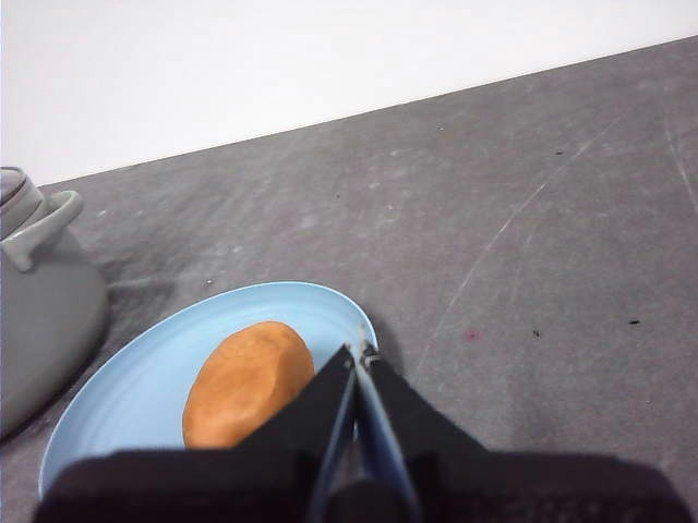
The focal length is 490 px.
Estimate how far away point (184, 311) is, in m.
0.37
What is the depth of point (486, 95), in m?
0.67
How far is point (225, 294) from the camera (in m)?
0.37
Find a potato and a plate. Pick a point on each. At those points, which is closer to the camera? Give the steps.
Potato: at (253, 375), depth ≈ 24.1 cm
Plate: at (129, 405), depth ≈ 31.8 cm
Depths: 24.1 < 31.8
Closer: potato
